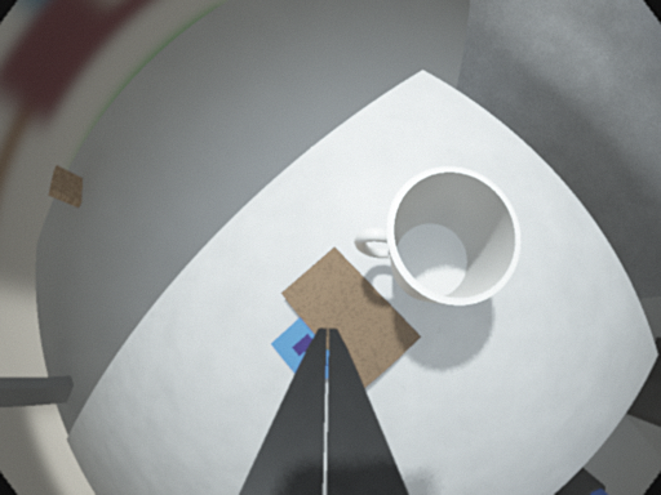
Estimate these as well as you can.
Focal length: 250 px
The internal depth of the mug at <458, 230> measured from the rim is 11.0 cm.
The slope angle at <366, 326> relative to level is 9°.
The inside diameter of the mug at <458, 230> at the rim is 8.6 cm.
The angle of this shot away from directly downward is 19°.
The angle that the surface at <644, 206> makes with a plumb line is 0°.
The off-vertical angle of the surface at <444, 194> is 1°.
